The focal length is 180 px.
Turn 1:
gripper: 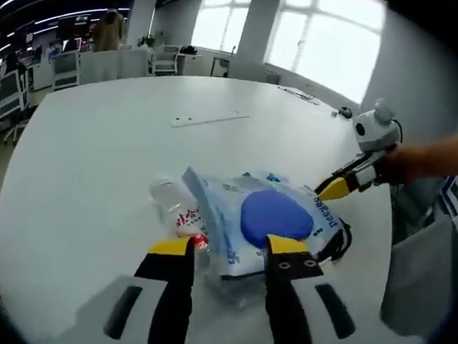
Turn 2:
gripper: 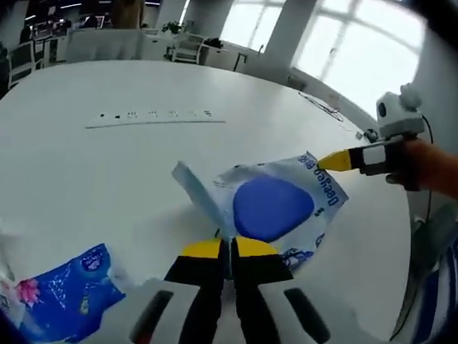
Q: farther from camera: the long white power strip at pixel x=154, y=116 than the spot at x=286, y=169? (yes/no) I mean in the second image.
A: yes
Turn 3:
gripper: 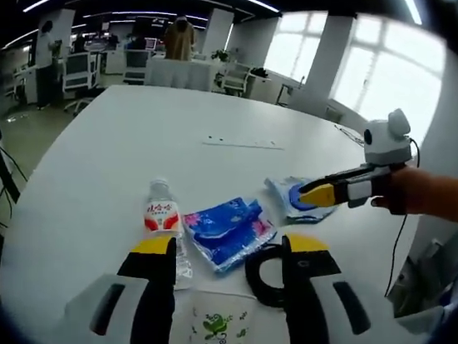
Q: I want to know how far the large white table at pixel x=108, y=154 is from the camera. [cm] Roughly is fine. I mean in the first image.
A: about 27 centimeters
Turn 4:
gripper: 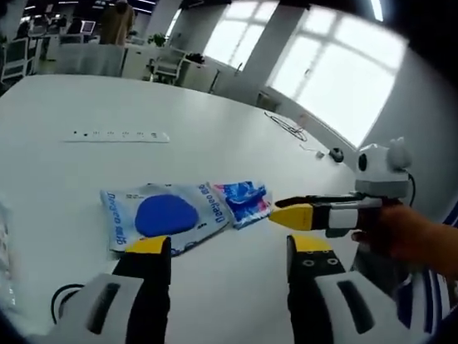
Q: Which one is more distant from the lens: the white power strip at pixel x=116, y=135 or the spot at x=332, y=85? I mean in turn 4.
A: the spot at x=332, y=85
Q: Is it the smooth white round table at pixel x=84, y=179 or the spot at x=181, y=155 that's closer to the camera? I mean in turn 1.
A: the smooth white round table at pixel x=84, y=179
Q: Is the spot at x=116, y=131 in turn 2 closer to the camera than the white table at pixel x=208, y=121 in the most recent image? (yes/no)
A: yes
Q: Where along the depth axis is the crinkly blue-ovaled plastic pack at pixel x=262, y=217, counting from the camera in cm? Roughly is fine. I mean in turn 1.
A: about 18 centimeters
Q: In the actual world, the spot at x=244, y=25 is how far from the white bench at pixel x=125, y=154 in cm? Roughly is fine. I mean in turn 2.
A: about 404 centimeters
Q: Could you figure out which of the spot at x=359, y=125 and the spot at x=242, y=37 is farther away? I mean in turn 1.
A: the spot at x=242, y=37
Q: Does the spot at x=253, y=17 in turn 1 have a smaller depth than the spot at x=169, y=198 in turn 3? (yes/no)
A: no
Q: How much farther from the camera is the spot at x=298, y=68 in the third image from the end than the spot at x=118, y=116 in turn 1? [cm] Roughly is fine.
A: 181 centimeters
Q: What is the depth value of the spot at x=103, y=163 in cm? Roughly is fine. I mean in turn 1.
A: about 25 centimeters
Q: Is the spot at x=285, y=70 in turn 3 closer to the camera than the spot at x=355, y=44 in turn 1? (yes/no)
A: no
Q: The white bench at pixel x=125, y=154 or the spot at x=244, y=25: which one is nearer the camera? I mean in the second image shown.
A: the white bench at pixel x=125, y=154
